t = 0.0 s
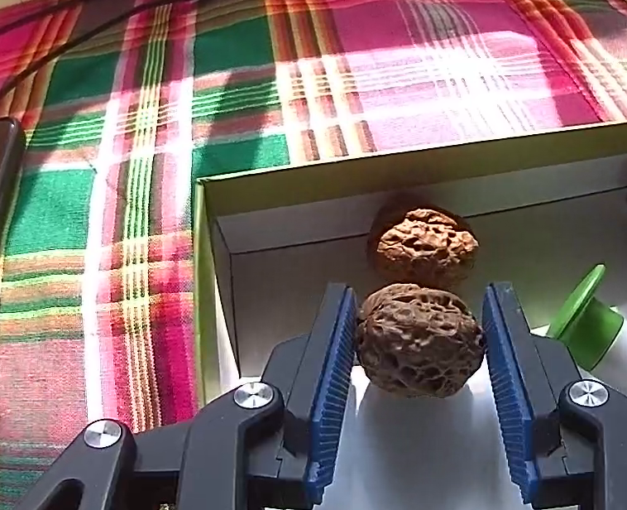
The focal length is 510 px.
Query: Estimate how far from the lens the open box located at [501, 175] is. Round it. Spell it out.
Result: fourteen centimetres
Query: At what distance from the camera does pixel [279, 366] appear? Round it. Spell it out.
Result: nine centimetres
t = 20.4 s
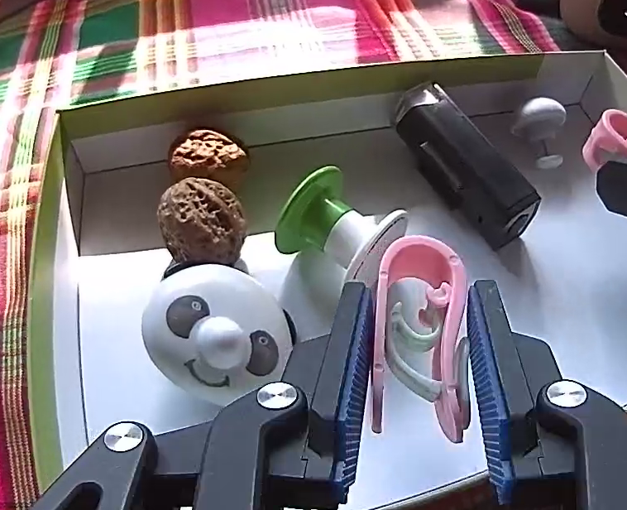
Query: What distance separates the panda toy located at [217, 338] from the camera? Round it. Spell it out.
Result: fourteen centimetres
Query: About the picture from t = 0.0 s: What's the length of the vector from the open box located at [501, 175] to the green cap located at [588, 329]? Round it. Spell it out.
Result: five centimetres
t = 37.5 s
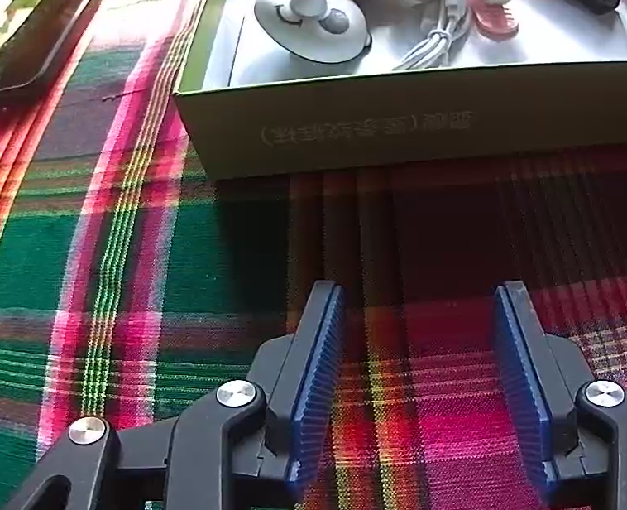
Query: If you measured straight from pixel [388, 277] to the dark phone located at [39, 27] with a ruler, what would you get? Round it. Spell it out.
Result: twenty-five centimetres
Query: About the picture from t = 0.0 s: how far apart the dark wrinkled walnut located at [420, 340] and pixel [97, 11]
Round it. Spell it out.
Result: twenty-six centimetres
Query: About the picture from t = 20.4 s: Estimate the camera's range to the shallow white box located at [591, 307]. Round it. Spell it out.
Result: seventeen centimetres
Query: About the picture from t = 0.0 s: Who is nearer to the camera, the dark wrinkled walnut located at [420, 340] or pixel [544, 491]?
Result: pixel [544, 491]
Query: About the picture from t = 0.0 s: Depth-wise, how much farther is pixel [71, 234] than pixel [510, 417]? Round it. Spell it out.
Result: eight centimetres
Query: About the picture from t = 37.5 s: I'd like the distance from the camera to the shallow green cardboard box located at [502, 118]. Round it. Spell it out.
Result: thirteen centimetres
